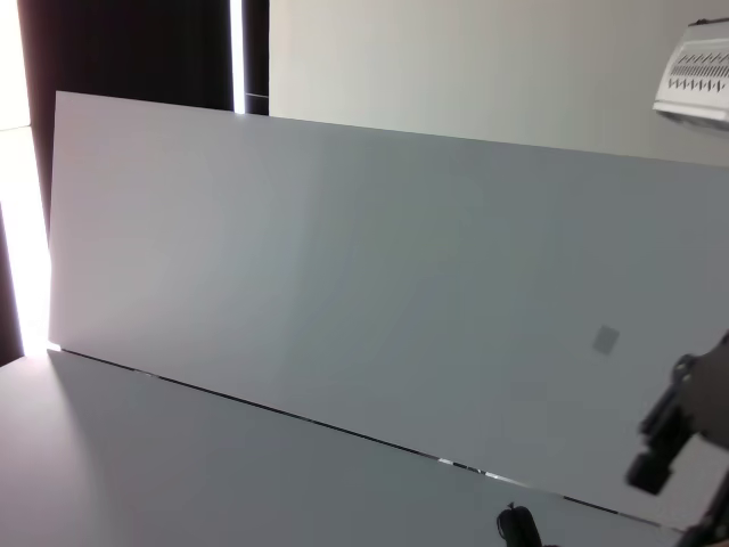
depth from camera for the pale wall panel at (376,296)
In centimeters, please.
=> Roughly 86.7 centimeters from the viewpoint.
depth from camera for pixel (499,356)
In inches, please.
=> Close to 32.3 inches.
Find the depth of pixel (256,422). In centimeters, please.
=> The camera is 92.3 centimeters from pixel (256,422).
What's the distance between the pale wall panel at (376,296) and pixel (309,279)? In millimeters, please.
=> Roughly 94 millimeters.
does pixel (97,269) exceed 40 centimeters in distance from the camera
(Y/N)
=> Y.
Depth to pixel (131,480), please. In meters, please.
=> Its depth is about 0.783 meters.
